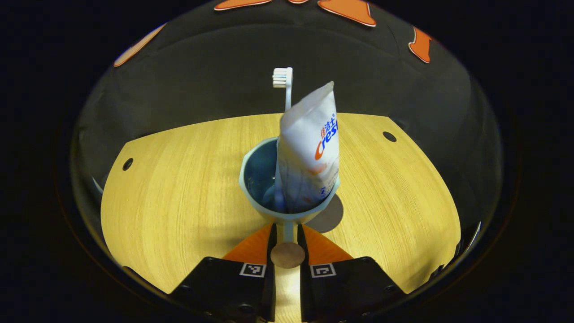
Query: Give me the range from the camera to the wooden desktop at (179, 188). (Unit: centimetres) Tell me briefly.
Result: About 20.7 centimetres from the camera.
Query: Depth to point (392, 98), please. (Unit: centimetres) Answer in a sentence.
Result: It's roughly 36.2 centimetres from the lens.
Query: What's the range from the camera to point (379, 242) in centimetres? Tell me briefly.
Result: Depth: 15.5 centimetres.
